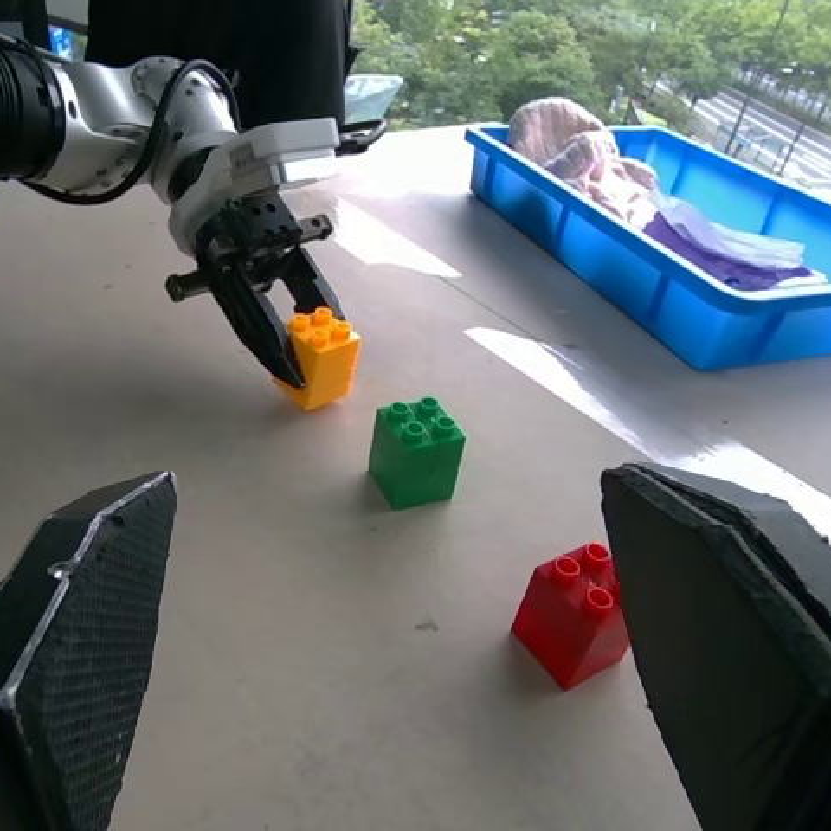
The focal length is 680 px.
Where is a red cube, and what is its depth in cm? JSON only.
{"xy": [572, 613], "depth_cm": 23.8}
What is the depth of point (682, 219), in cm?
50.0
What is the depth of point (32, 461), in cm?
32.1
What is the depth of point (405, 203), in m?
0.63
